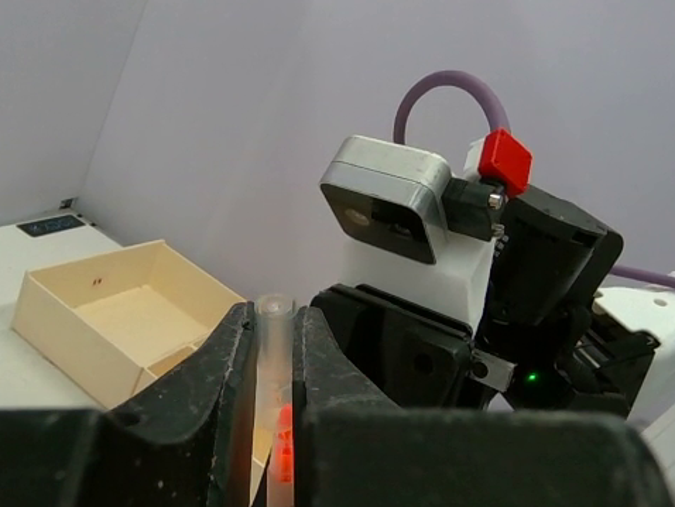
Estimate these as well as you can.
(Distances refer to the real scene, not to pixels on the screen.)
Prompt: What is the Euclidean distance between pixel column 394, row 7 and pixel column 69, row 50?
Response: As the crow flies, pixel column 394, row 7 to pixel column 69, row 50 is 43.3 cm.

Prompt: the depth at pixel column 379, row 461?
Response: The estimated depth of pixel column 379, row 461 from the camera is 3.3 cm.

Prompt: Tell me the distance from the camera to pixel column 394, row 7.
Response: The camera is separated from pixel column 394, row 7 by 71.2 cm.

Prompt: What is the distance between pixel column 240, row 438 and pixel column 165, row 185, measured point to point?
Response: Going straight from pixel column 240, row 438 to pixel column 165, row 185 covers 82.7 cm.

